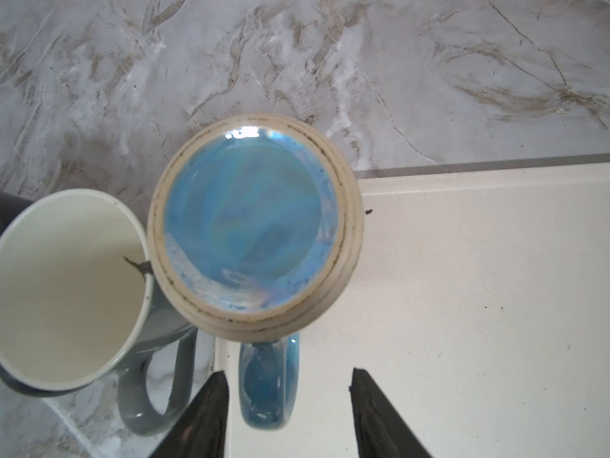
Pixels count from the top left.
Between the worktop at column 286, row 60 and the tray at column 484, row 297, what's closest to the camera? the tray
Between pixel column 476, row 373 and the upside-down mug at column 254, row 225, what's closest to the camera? the upside-down mug at column 254, row 225
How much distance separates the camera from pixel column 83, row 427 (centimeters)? Pixel column 83, row 427 sits about 18.6 centimeters away.
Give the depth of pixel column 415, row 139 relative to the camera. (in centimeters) Around 21.9 centimeters.
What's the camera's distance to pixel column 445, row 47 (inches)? It's about 9.2 inches away.
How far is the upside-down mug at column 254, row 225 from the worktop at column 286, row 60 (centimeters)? They're about 20.7 centimeters apart.
